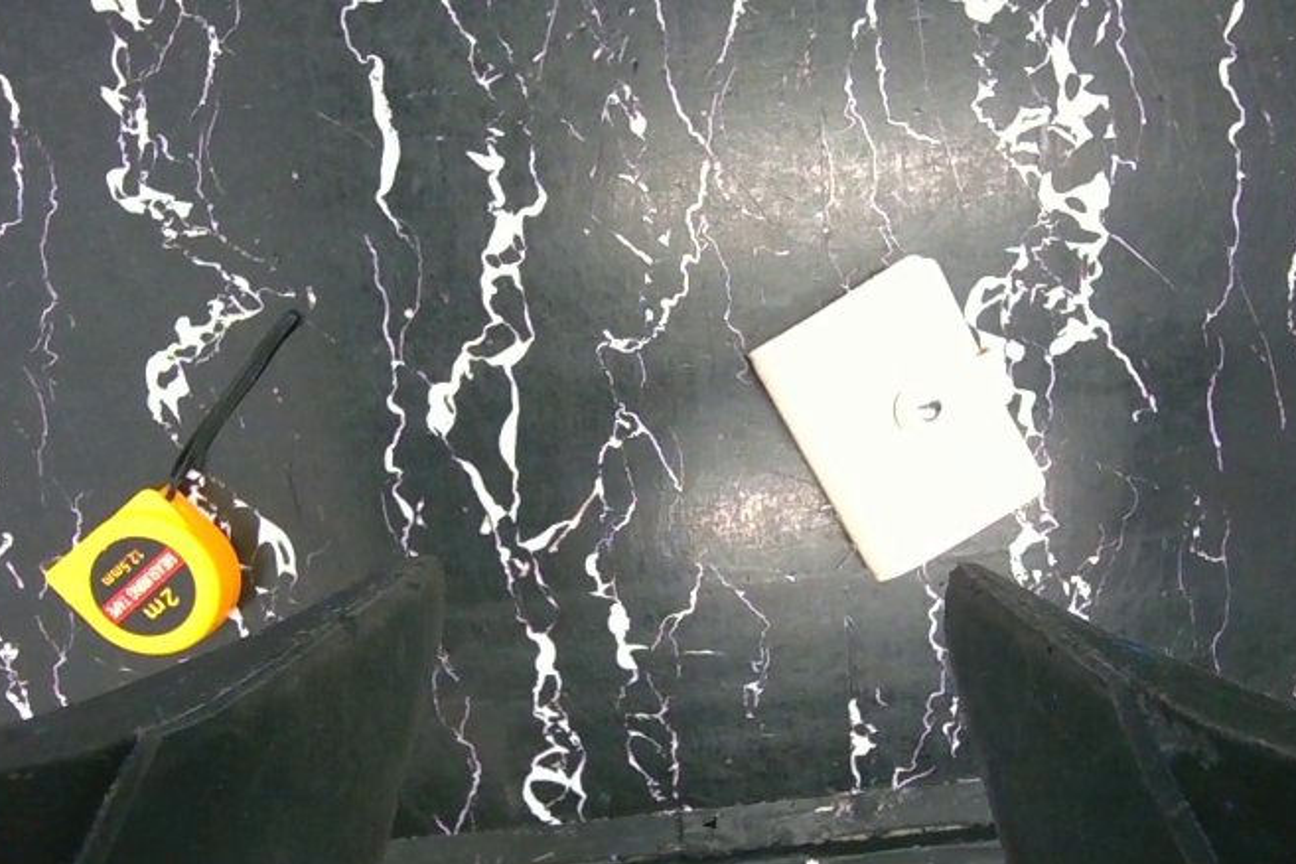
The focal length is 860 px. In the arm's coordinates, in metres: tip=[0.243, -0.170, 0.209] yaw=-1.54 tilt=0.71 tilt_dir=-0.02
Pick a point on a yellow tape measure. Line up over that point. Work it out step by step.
Yellow tape measure: pixel (144, 576)
Spot straight below the gripper: (674, 446)
Error right in the image ≈ -0.203 m
Error up in the image ≈ -0.048 m
Image right, in the arm's axes = (cos(yaw), sin(yaw)) = (cos(-1.54), sin(-1.54)) = (0.031, -1.000)
Image up, in the arm's axes = (-sin(yaw), cos(yaw)) = (1.000, 0.031)
Move = error right · image right + error up · image up = -0.203 · (0.031, -1.000) + (-0.048) · (1.000, 0.031) = (-0.054, 0.202) m
Target = tip + move = (0.243, -0.170) + (-0.054, 0.202) = (0.189, 0.032) m
Length of the move = √((-0.054)² + 0.202²) = 0.209 m
Lined up already (within 0.02 m)? 0.209 ≥ 0.02, so no
